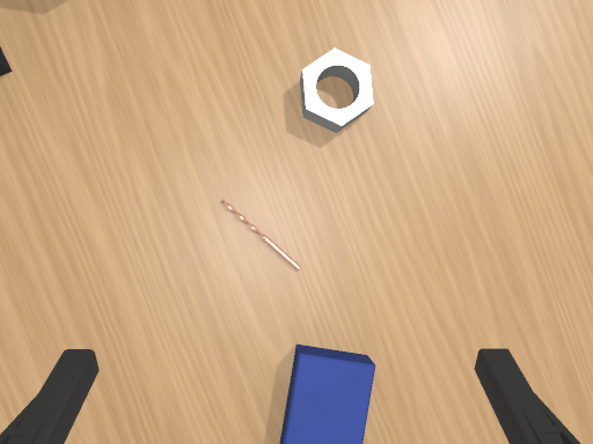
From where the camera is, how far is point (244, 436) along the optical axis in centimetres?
28.8

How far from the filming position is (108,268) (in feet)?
0.93

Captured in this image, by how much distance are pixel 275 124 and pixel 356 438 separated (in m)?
0.18

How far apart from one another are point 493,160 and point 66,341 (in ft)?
0.91

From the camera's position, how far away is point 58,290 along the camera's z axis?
0.28 meters

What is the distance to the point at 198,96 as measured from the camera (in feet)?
0.95

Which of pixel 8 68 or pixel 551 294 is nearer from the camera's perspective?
pixel 8 68

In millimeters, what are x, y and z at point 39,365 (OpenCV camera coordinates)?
(-147, 83, 280)

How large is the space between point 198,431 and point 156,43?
230 millimetres

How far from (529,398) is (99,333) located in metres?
0.24

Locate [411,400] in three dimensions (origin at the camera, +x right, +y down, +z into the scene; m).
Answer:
(0.069, 0.108, 0.295)

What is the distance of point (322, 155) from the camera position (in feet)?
0.96

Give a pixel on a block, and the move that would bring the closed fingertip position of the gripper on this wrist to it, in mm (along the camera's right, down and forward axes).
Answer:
(327,397), offset (19, 60, 141)

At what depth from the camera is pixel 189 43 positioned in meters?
0.29

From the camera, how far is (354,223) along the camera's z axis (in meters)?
0.29

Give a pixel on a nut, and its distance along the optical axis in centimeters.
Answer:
(345, 72), 28.2 centimeters

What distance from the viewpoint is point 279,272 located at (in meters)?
0.29
